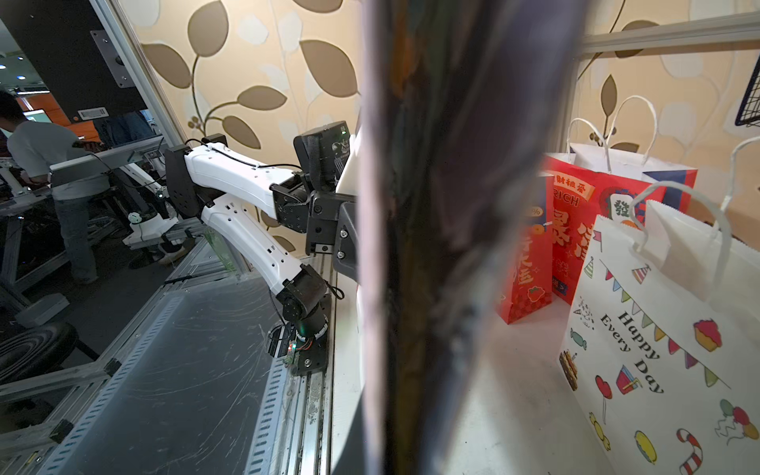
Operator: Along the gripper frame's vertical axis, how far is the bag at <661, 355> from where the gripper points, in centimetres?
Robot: Move the gripper 10.8 centimetres down.
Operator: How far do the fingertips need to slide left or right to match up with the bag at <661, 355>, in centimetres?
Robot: 24.1 centimetres right, roughly.
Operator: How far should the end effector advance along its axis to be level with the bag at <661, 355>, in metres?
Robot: 0.104 metres along the approach axis.
